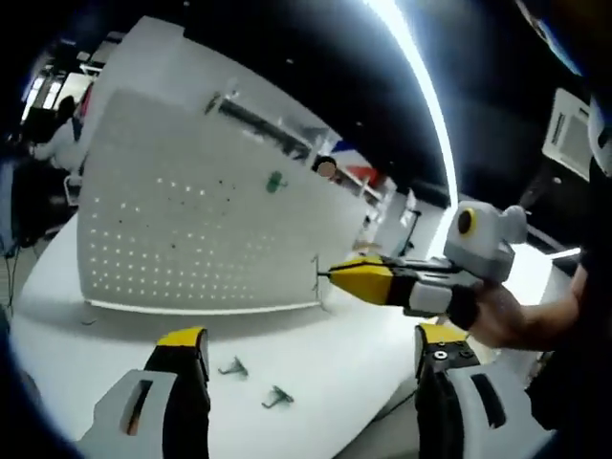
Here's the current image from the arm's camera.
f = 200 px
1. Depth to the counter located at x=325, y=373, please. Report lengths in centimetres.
Its depth is about 35 cm.
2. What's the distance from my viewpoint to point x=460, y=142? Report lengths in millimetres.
Its depth is about 2212 mm.
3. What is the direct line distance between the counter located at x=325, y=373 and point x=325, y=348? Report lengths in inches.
4 in
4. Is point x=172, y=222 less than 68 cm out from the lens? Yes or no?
yes
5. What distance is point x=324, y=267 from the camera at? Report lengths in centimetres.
Maybe 60 cm.
